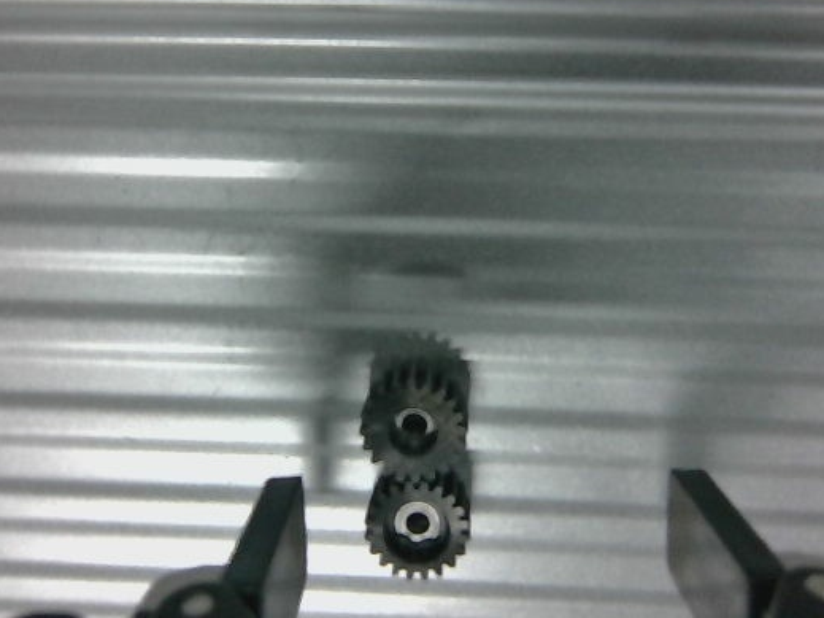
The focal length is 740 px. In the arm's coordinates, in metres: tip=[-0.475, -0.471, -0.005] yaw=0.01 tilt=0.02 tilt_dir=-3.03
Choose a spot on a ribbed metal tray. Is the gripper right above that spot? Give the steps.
Ribbed metal tray: pixel (653, 197)
Going straight down, the gripper lands at: (483, 502)
Error right in the picture ≈ 0.036 m
Error up in the picture ≈ 0.066 m
Picture right, in the arm's axes = (cos(yaw), sin(yaw)) = (cos(0.01), sin(0.01)) = (1.000, 0.010)
Picture up, in the arm's axes = (-sin(yaw), cos(yaw)) = (-0.010, 1.000)
Move = error right × picture right + error up × picture up = 0.036 × (1.000, 0.010) + 0.066 × (-0.010, 1.000) = (0.035, 0.066) m
Goal = tip + move = (-0.475, -0.471) + (0.035, 0.066) = (-0.440, -0.405) m
Length of the move = √(0.035² + 0.066²) = 0.075 m
Lined up (within 0.02 m)? 0.075 ≥ 0.02, so no
